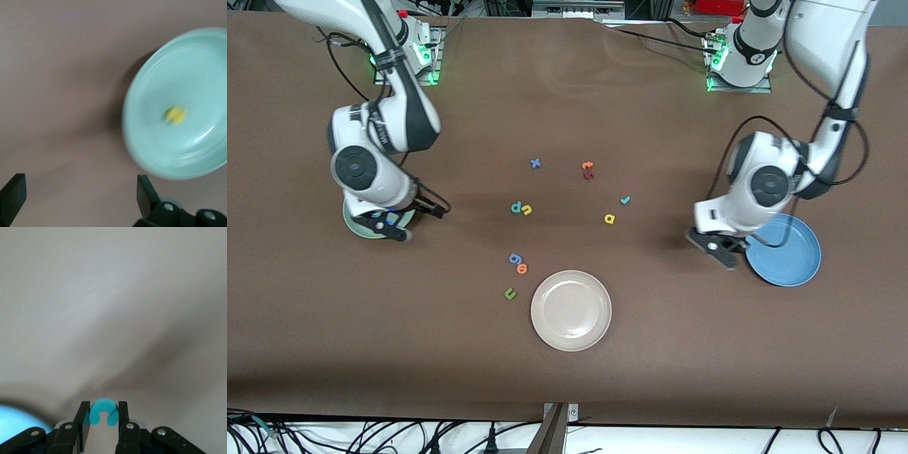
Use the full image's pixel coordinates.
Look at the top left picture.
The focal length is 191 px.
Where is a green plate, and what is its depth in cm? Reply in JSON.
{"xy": [193, 104], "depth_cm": 26.6}
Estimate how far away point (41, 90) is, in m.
0.24
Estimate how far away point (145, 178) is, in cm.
13.8
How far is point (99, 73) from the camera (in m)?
0.24
